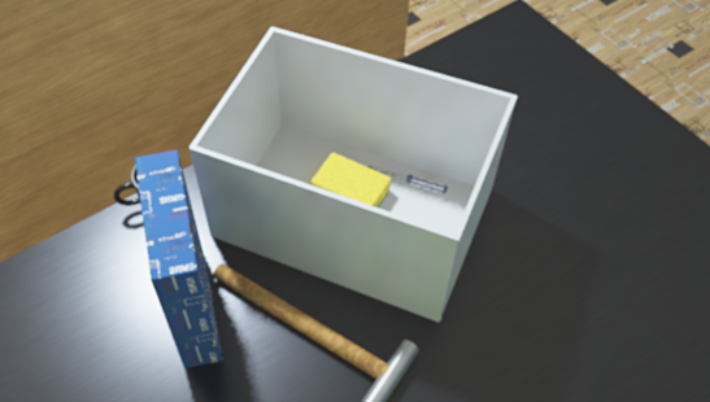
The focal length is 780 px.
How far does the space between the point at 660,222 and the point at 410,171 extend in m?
0.390

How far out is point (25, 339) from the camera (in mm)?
1117

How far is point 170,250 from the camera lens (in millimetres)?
917

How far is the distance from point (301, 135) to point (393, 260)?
14.64 inches

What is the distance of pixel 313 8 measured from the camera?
1736mm

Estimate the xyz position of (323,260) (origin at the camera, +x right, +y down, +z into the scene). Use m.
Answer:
(-0.046, 0.086, 1.146)

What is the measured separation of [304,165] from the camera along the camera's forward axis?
4.310ft

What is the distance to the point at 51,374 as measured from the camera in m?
1.087

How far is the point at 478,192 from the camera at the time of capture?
40.26 inches

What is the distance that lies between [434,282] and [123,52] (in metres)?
0.803

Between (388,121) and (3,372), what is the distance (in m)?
0.693

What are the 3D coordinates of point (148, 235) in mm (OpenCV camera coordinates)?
(-249, 42, 929)

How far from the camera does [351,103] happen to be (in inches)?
49.26

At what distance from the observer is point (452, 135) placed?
4.003 feet

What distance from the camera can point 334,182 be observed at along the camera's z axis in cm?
125.2

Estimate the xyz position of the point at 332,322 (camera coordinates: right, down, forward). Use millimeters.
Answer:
(-32, 178, 1148)

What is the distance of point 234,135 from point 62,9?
1.450 ft
